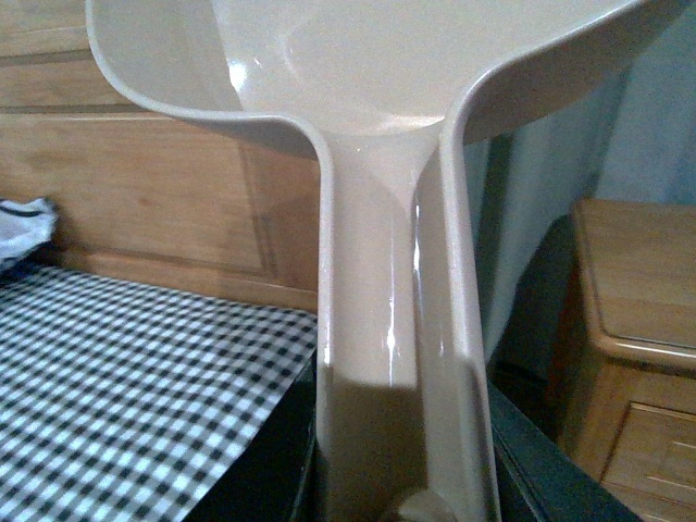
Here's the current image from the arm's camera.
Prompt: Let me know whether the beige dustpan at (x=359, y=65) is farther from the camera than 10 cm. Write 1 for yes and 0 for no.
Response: 1

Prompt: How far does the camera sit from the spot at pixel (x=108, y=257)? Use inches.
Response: About 27.8 in.

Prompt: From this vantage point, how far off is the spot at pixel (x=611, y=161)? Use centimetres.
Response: The spot at pixel (x=611, y=161) sits about 76.6 cm away.

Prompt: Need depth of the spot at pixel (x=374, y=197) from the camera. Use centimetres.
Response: Around 10.2 cm.

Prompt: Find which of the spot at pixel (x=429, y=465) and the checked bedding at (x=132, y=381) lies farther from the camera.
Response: The checked bedding at (x=132, y=381) is further away.

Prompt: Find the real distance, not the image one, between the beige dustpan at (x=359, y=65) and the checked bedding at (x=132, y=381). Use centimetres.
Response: 44.3 cm

